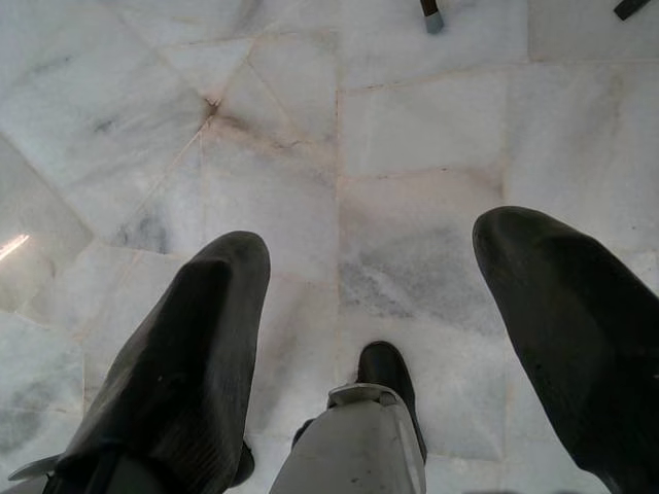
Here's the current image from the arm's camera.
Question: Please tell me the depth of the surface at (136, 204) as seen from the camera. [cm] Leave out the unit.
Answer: 74.8

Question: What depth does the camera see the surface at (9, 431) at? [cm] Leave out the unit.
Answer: 77.6

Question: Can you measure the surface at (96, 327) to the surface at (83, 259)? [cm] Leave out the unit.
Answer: 12.7

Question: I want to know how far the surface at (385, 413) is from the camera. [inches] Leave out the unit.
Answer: 12.4

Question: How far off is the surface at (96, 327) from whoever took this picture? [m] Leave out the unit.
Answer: 0.752

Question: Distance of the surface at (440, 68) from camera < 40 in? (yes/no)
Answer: Yes

